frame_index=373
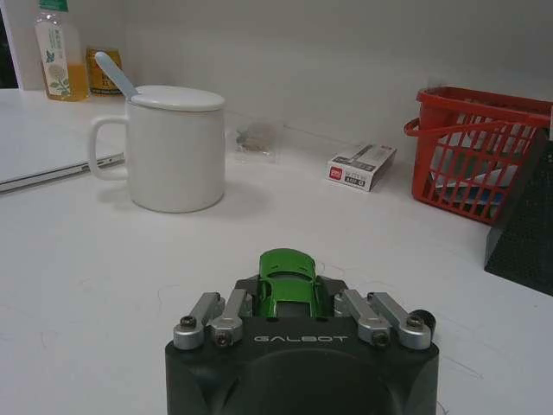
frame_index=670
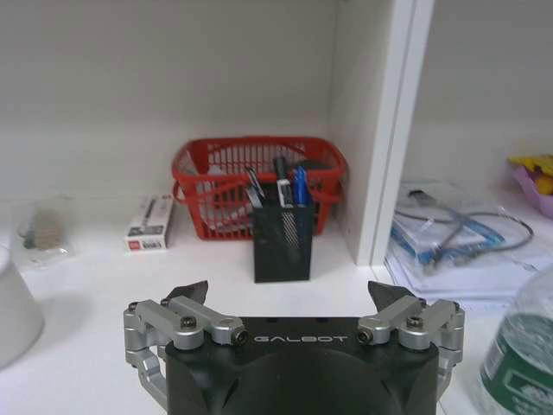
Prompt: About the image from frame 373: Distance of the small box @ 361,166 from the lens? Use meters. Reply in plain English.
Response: 0.408m or so.

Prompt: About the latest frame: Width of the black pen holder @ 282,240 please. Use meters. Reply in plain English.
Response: About 0.070m across.

